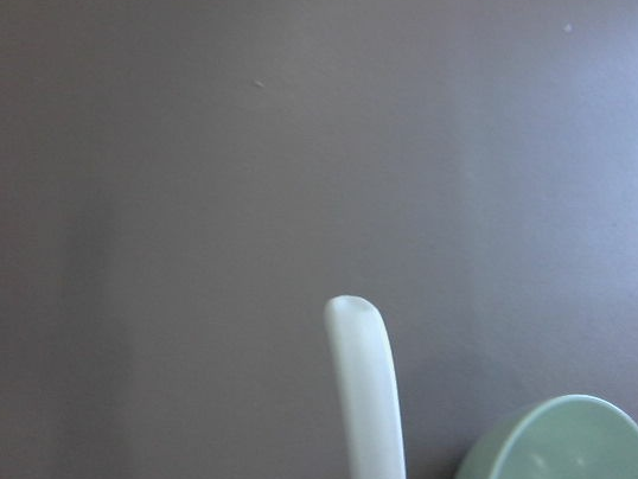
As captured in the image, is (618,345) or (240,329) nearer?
(240,329)

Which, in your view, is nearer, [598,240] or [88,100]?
[88,100]

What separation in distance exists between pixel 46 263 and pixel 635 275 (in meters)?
0.382

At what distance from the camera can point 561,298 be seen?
0.359m

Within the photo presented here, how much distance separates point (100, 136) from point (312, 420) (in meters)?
0.167

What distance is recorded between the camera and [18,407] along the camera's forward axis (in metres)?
0.221

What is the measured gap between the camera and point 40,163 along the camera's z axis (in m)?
0.245

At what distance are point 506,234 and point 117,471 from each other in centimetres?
25.7

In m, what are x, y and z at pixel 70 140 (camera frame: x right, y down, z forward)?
(-0.111, -0.045, 0.252)

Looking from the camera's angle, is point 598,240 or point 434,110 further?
point 598,240

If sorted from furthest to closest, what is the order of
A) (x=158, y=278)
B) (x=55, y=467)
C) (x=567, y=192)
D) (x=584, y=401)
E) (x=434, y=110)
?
(x=567, y=192) > (x=434, y=110) > (x=584, y=401) > (x=158, y=278) > (x=55, y=467)

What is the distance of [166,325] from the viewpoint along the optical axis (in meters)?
0.251

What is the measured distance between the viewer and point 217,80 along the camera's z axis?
290mm

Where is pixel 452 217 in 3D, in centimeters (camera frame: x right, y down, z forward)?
(8.2, -1.3, 33.6)

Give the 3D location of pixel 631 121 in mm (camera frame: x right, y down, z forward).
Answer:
(255, -96, 439)

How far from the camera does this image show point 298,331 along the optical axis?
0.907ft

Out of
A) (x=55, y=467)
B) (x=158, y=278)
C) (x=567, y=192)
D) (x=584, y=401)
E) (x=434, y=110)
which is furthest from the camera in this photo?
(x=567, y=192)

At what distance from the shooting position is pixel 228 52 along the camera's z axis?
29.6 cm

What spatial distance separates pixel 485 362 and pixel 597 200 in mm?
166

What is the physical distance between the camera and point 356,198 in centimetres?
30.9

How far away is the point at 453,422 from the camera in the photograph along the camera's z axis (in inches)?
11.89

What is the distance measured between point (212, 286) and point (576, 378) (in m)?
0.241

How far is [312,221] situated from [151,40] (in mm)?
122
